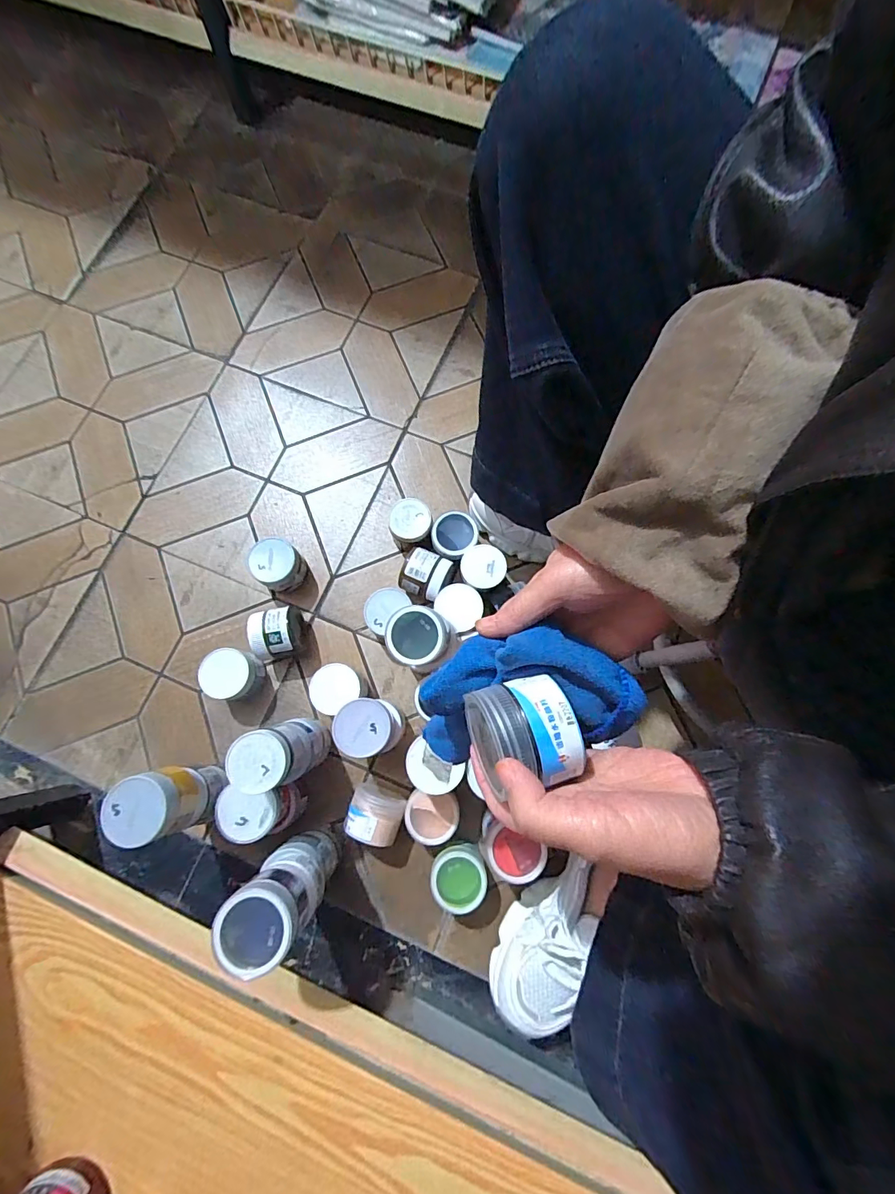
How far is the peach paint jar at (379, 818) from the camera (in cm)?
52.8
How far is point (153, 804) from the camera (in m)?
0.41
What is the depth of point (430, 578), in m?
0.57
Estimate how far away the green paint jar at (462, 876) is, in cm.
51.4
